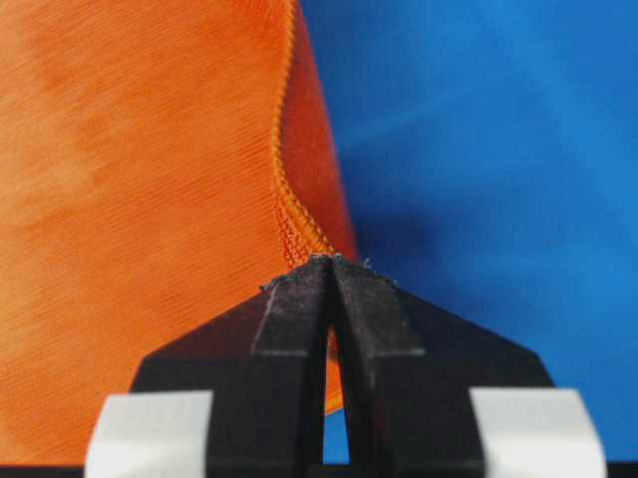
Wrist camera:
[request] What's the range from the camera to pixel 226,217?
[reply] Approximately 218 millimeters.
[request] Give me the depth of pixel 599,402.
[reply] Looks like 210 millimeters.
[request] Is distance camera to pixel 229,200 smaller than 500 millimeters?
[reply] yes
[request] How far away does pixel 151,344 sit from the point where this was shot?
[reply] Its depth is about 213 millimeters.
